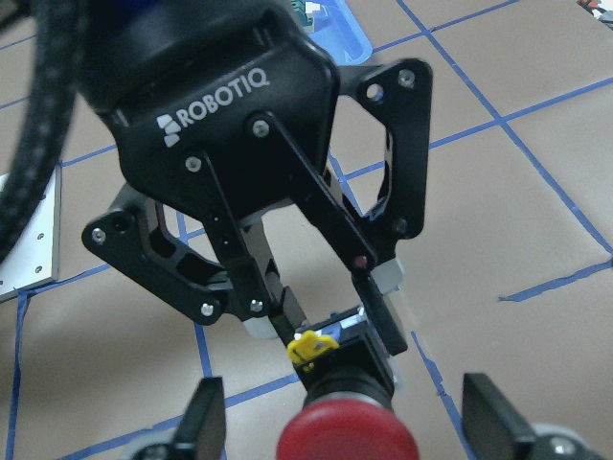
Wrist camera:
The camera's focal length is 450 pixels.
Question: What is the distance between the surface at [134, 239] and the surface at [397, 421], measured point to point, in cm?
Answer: 11.1 cm

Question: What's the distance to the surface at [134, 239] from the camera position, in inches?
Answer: 6.5 in

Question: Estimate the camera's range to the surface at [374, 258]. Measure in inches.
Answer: 6.4 in

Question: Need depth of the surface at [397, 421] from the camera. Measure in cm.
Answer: 12.4 cm

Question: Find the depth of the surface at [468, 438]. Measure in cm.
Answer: 13.5 cm

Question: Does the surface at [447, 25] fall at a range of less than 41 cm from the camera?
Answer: No

